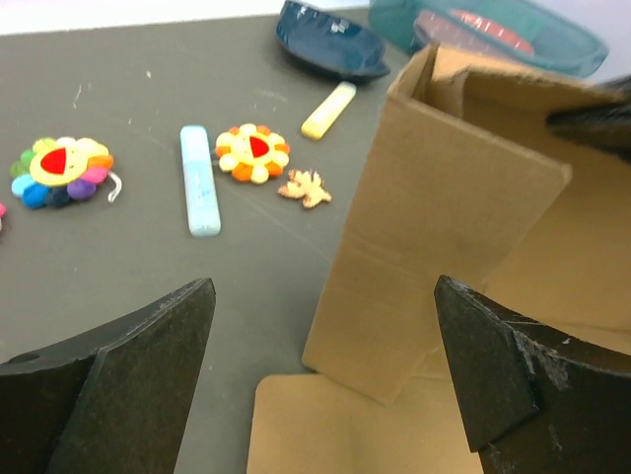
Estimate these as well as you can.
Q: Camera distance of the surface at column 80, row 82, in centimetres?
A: 38.9 centimetres
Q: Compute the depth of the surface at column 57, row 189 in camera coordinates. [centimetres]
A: 28.1 centimetres
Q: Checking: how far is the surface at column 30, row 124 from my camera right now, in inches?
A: 13.2 inches
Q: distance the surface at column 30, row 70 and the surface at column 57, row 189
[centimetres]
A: 19.6 centimetres
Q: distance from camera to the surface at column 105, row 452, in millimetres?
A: 78 millimetres
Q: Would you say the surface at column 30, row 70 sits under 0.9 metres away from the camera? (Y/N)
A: Y
